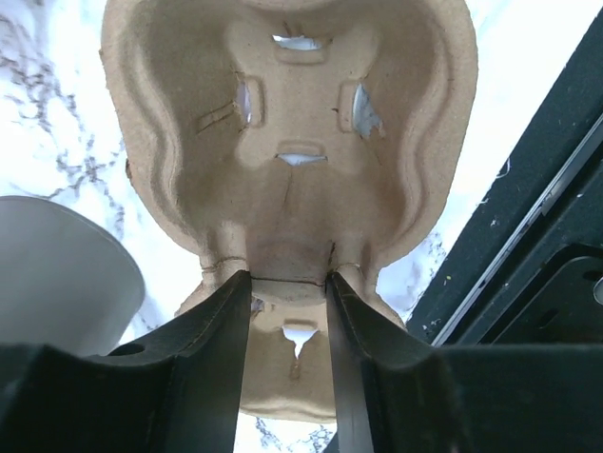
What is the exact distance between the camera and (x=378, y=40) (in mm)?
116

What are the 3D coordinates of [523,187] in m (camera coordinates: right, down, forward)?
(0.107, -0.019, 0.178)

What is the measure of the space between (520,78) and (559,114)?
0.034 meters

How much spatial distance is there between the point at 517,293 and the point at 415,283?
0.189ft

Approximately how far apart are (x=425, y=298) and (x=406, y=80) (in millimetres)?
155

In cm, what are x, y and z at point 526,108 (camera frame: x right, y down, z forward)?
(8.7, -4.5, 14.2)

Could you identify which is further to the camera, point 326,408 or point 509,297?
point 509,297

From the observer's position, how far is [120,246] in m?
0.210

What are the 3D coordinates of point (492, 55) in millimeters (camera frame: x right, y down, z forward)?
(69, -61, 133)

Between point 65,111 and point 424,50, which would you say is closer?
point 424,50

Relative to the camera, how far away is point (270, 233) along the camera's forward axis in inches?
5.69

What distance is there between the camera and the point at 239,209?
14.7 centimetres

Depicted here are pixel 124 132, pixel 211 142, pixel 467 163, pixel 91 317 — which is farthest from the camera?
pixel 91 317

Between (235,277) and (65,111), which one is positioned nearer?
(235,277)

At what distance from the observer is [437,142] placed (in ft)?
0.356

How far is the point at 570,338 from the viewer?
0.211m

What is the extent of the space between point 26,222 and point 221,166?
0.394 feet

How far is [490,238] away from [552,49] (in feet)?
0.327

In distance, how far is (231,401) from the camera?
0.326 ft

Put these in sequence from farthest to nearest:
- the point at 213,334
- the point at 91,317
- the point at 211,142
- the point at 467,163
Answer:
the point at 91,317 → the point at 467,163 → the point at 211,142 → the point at 213,334

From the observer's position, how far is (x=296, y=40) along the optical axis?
0.129 m

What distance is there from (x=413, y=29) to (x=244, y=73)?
62mm

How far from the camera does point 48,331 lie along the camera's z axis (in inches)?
6.45
